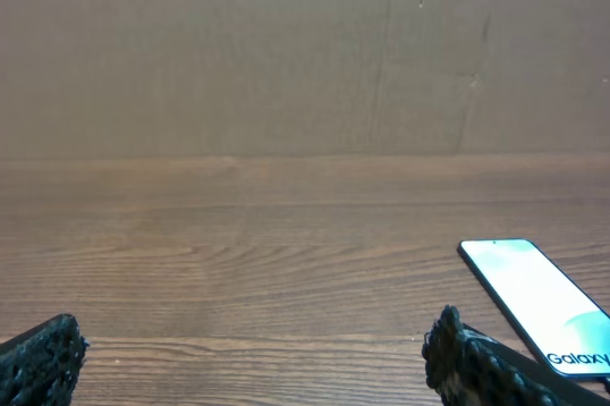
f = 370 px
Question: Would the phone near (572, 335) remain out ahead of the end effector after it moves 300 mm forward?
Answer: No

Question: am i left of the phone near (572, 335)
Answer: Yes

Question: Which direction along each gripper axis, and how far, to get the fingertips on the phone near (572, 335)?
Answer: Right by 238 mm / down by 141 mm / forward by 137 mm

